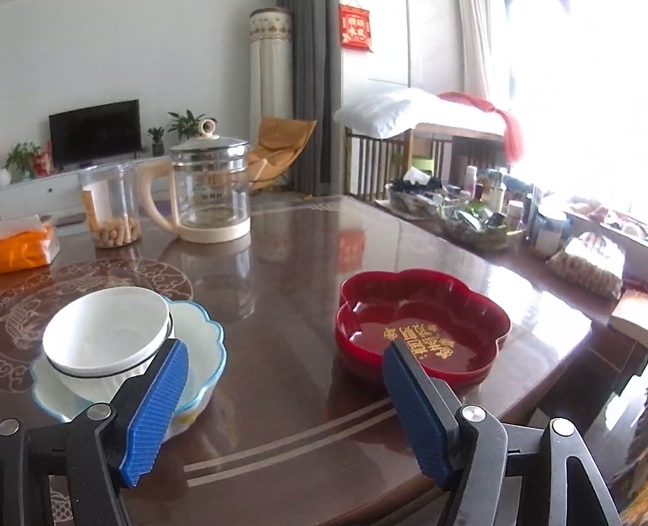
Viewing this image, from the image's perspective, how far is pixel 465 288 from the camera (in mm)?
351

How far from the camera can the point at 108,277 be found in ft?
1.442

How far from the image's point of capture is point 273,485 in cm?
19.4

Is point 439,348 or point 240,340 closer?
point 439,348

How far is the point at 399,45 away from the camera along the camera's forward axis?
96.02 inches

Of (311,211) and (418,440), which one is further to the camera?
(311,211)

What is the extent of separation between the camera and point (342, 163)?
2574mm

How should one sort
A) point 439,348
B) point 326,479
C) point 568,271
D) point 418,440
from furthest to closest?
point 568,271
point 439,348
point 326,479
point 418,440

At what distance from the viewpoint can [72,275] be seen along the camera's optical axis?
1.428 ft

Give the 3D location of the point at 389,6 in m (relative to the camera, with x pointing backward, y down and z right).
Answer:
(-2.248, -2.180, 0.647)

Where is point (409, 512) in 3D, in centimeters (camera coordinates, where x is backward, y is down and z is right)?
(-20.3, 19.1, 7.3)

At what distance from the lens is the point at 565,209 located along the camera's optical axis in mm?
780

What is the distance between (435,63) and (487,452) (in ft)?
11.208

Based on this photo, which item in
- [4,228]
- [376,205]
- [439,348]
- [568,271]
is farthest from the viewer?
[376,205]

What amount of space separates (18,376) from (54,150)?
2912mm

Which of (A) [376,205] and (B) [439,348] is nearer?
(B) [439,348]

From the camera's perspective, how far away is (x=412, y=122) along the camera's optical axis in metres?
1.832

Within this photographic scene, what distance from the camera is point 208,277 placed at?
46.2 cm

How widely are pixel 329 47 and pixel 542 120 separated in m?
2.017

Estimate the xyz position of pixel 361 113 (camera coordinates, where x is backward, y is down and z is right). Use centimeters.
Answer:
(-188.8, -89.5, 24.4)

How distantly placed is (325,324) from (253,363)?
100 millimetres

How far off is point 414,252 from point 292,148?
190.4 cm

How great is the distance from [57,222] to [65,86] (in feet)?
3.993
